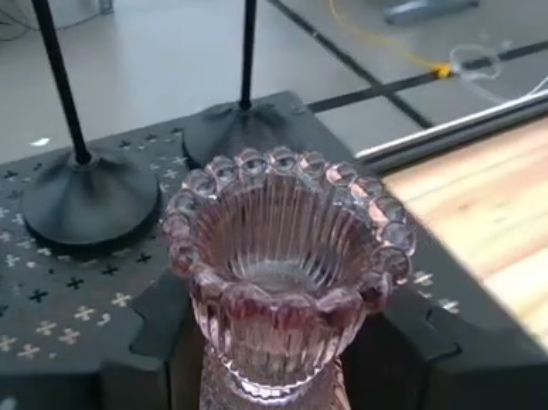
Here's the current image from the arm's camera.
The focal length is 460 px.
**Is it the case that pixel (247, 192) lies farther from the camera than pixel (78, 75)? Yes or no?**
No.

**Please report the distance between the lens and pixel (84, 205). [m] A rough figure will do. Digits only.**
0.2

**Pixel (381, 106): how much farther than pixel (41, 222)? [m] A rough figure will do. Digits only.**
1.9

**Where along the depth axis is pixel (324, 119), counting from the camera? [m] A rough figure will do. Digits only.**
2.0

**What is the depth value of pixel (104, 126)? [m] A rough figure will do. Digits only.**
1.7

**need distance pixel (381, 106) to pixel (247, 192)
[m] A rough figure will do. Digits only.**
2.1

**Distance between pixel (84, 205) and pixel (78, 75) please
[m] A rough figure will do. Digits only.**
2.0

